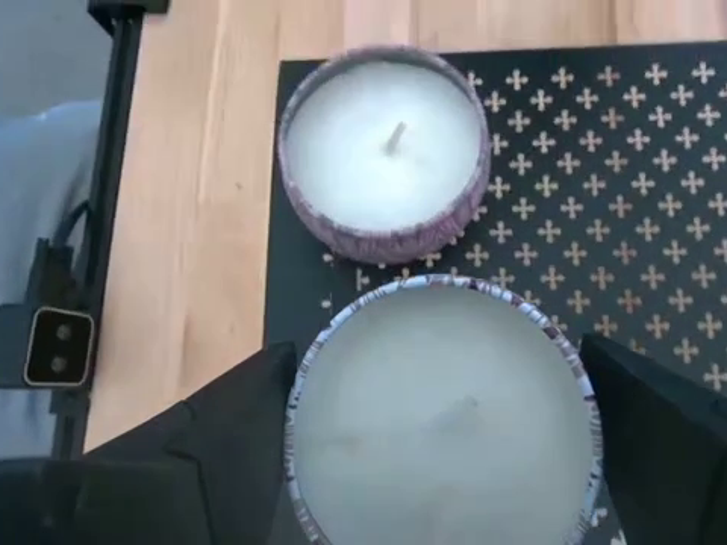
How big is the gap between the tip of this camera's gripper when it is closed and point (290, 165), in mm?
72

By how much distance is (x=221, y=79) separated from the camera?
33.7cm

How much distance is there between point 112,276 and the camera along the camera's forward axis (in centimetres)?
31.9

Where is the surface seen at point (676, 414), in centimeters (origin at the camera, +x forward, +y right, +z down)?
(6.6, 4.4, 2.0)

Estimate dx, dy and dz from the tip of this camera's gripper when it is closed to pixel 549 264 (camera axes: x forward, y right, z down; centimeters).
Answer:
(4.9, 4.5, -2.2)

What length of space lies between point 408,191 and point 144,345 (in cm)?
23.4

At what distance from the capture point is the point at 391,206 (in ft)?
0.452

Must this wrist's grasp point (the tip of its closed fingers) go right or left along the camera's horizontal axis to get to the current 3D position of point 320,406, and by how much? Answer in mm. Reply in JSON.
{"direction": "left", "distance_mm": 25}

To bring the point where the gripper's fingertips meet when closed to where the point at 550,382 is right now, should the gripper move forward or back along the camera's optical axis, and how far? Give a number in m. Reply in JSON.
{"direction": "back", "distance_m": 0.021}

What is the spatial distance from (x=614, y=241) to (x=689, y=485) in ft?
0.356

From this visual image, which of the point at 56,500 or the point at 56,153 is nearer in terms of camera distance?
the point at 56,500

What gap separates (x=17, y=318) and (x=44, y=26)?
1.193 metres

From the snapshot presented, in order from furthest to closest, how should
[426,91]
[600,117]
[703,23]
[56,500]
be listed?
[703,23] > [600,117] > [426,91] > [56,500]

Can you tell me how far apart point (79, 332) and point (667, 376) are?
303mm

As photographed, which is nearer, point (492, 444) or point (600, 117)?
point (492, 444)

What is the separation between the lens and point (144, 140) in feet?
1.099

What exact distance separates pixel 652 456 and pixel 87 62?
1.334 meters

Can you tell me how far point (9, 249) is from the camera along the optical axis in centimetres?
51.9

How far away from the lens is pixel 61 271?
0.298 m

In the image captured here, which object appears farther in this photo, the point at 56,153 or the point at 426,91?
the point at 56,153

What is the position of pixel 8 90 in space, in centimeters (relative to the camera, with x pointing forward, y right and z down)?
(113.3, -79.2, -40.8)

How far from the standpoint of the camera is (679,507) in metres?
0.064

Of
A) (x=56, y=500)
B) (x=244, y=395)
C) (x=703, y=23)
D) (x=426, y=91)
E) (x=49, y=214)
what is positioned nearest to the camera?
(x=56, y=500)

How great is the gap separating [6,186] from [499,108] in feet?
1.859

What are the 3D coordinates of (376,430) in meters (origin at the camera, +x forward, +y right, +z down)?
(0.093, 0.003, 0.030)

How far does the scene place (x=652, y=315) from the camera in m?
0.150

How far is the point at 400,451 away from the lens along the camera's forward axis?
0.301ft
